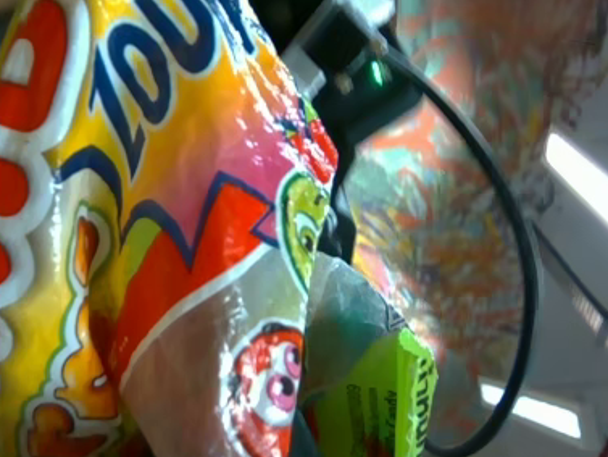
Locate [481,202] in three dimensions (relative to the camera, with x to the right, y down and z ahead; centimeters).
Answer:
(83.8, -12.4, 263.4)

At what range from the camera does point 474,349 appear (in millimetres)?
3265

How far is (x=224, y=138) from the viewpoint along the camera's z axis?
0.07 meters

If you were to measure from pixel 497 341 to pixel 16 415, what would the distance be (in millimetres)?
3447

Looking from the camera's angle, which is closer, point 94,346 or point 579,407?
point 94,346

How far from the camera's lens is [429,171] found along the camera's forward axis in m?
2.49

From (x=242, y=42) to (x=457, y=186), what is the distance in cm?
259.1

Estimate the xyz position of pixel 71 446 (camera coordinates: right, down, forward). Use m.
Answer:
(-0.035, 0.033, 0.076)

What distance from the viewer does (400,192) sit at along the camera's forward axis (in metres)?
2.54

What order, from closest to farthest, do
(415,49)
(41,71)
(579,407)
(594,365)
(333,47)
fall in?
1. (41,71)
2. (333,47)
3. (415,49)
4. (594,365)
5. (579,407)

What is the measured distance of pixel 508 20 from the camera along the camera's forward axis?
2.03 m

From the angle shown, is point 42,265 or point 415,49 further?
point 415,49

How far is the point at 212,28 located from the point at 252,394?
0.05 meters

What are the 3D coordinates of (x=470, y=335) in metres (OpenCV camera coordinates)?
(0.949, 0.618, 3.180)

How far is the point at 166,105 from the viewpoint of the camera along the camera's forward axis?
0.247 ft

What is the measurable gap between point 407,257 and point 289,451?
2.76 m

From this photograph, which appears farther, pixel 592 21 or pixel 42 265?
pixel 592 21

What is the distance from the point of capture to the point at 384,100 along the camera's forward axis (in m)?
0.27

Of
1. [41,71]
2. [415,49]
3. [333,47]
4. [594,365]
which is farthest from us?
[594,365]

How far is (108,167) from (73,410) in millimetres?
37

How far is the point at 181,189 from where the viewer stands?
0.07 metres

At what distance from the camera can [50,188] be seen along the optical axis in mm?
69
